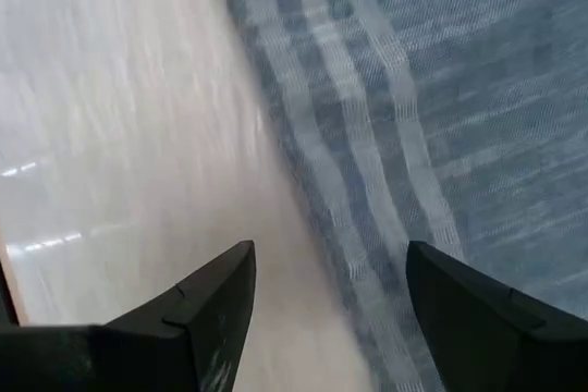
Which way must you shift to be aligned with the striped cloth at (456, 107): left or right?
right
How far past the fingertips, in the pointing direction, is the striped cloth (mm)? Number only.
21
To point directly at the striped cloth, which way does the arm need to shift in the wrist camera view, upward or downward?
up
